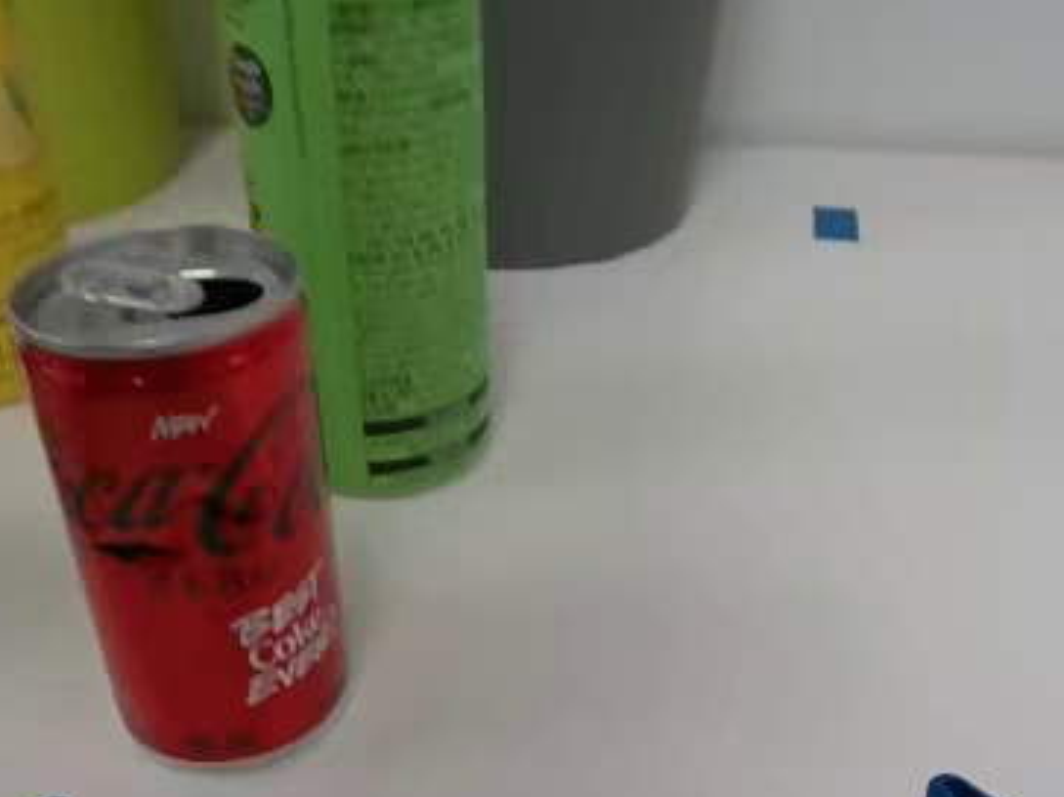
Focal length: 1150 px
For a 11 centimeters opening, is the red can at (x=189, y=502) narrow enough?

Yep

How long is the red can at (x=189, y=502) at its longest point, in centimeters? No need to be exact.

11 centimeters

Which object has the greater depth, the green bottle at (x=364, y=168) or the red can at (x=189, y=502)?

The green bottle

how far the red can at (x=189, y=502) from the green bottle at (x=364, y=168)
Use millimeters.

107 millimeters

